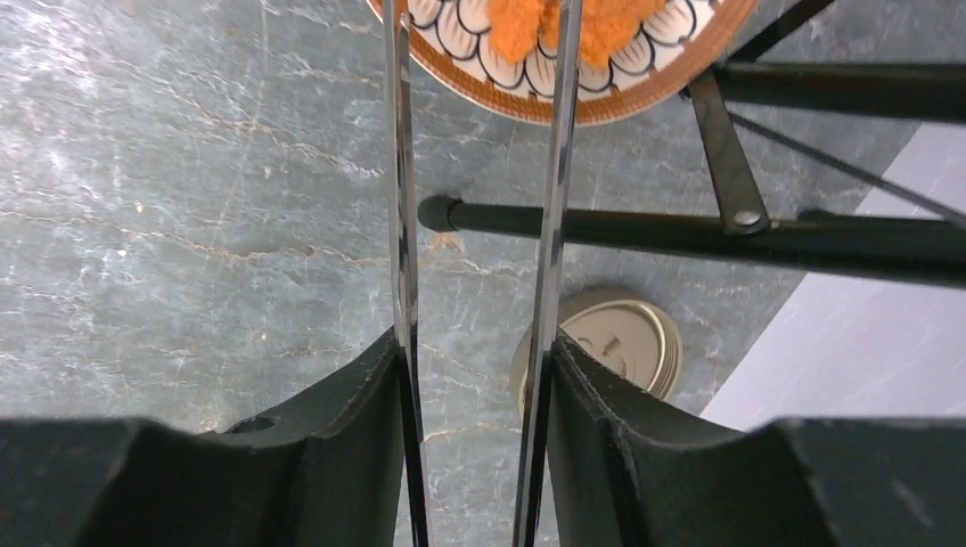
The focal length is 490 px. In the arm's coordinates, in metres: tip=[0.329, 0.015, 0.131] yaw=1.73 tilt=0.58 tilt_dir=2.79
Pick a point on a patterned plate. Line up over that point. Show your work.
Patterned plate: at (682, 39)
Going straight down, the gripper lands at: (406, 222)
Error right in the image ≈ 0.132 m
Error up in the image ≈ 0.087 m
Image right, in the arm's axes = (cos(yaw), sin(yaw)) = (cos(1.73), sin(1.73)) = (-0.159, 0.987)
Image up, in the arm's axes = (-sin(yaw), cos(yaw)) = (-0.987, -0.159)
Move = error right × image right + error up × image up = 0.132 × (-0.159, 0.987) + 0.087 × (-0.987, -0.159) = (-0.107, 0.116) m
New position = tip + move = (0.329, 0.015) + (-0.107, 0.116) = (0.222, 0.131) m
Length of the move = √((-0.107)² + 0.116²) = 0.158 m
Lined up to begin with (within 0.02 m)? 0.158 ≥ 0.02, so no
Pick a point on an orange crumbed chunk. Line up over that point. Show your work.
Orange crumbed chunk: at (612, 27)
Going straight down, the gripper lands at: (406, 222)
Error right in the image ≈ 0.083 m
Error up in the image ≈ 0.090 m
Image right, in the arm's axes = (cos(yaw), sin(yaw)) = (cos(1.73), sin(1.73)) = (-0.159, 0.987)
Image up, in the arm's axes = (-sin(yaw), cos(yaw)) = (-0.987, -0.159)
Move = error right × image right + error up × image up = 0.083 × (-0.159, 0.987) + 0.090 × (-0.987, -0.159) = (-0.102, 0.068) m
New position = tip + move = (0.329, 0.015) + (-0.102, 0.068) = (0.227, 0.083) m
Length of the move = √((-0.102)² + 0.068²) = 0.123 m
Lined up to begin with (within 0.02 m)? 0.123 ≥ 0.02, so no
